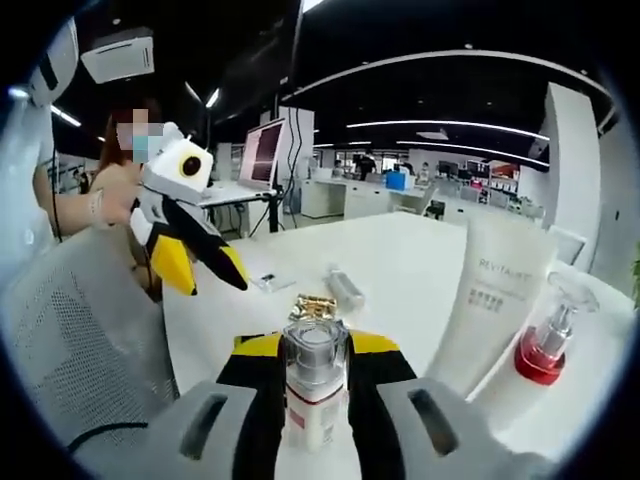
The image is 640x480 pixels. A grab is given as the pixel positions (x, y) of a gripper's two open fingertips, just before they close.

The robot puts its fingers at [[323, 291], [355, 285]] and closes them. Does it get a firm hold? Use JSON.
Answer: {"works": true}

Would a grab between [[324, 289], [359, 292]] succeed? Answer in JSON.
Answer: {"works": true}

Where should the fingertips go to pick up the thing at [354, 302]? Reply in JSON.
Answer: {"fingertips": [[319, 294], [359, 285]]}

